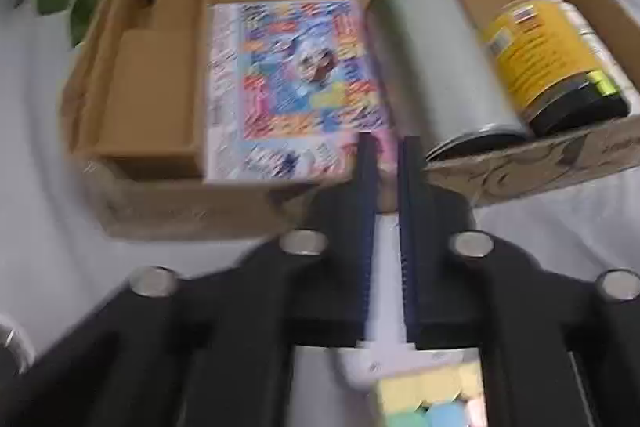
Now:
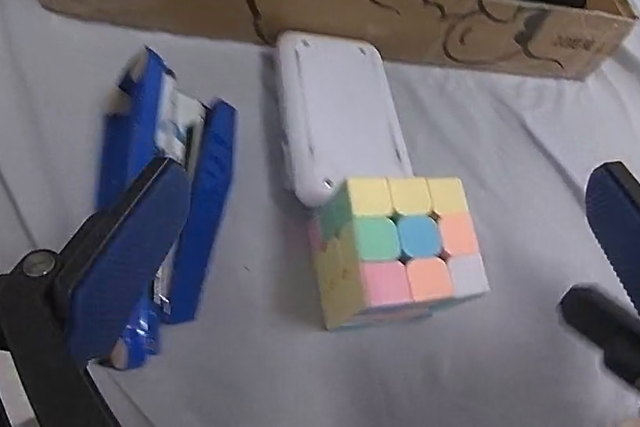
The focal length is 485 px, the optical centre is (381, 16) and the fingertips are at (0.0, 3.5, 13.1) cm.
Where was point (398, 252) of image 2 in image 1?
out of view
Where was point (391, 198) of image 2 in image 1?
[421, 392]
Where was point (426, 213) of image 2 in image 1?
[454, 398]
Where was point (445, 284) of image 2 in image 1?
out of view
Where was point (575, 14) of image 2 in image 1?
[617, 125]
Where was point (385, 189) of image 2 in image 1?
[416, 385]
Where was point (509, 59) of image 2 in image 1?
[558, 178]
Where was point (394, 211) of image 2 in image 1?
[424, 402]
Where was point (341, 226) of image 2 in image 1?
[380, 418]
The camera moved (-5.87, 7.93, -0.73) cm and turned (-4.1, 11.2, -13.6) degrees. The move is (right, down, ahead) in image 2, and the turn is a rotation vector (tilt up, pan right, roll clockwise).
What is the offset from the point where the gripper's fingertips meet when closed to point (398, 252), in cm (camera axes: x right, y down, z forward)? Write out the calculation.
Same point in image 1: out of view, so can't triangulate
Estimated depth ≈ 16.3 cm
Right of the camera ≈ 0.6 cm
Down from the camera ≈ 8.6 cm
From the fingertips = (right, down, depth) - fingertips = (0.6, 8.6, 16.3) - (0.0, 3.5, 13.1) = (0.6, 5.1, 3.2) cm
Is that point where the fingertips would close? no
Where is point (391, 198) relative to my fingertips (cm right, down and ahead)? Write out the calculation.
Same point in image 1: (421, 392)
Lens distortion: too large to triangulate
Estimated depth ≈ 17.8 cm
Right of the camera ≈ 0.4 cm
Down from the camera ≈ 7.0 cm
From the fingertips = (right, down, depth) - fingertips = (0.4, 7.0, 17.8) - (0.0, 3.5, 13.1) = (0.4, 3.5, 4.7) cm
Is that point where the fingertips would close? no
